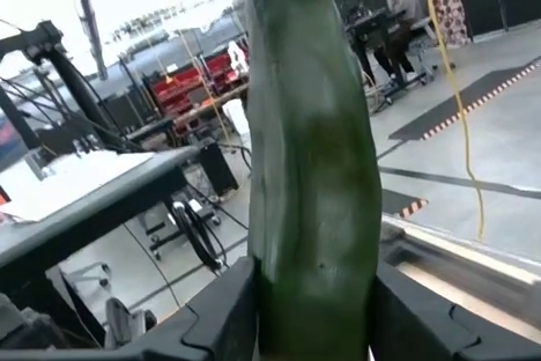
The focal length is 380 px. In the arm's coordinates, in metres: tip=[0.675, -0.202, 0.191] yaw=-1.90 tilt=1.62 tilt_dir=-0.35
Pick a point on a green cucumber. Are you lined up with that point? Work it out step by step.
Green cucumber: at (311, 174)
Going straight down, the gripper lands at: (311, 274)
Offset right in the image ≈ 0.011 m
Offset up in the image ≈ -0.012 m, after correcting for the viewing angle (in raw pixels, the point is above the landing spot)
Image right, in the arm's axes = (cos(yaw), sin(yaw)) = (cos(-1.90), sin(-1.90)) = (-0.323, -0.946)
Image up, in the arm's axes = (-sin(yaw), cos(yaw)) = (0.946, -0.323)
Move = offset right × image right + offset up × image up = 0.011 × (-0.323, -0.946) + (-0.012) × (0.946, -0.323) = (-0.015, -0.007) m
Goal = tip + move = (0.675, -0.202) + (-0.015, -0.007) = (0.660, -0.209) m
Distance to move = √((-0.015)² + (-0.007)²) = 0.017 m
Lined up (within 0.02 m)? 0.017 < 0.02, so yes
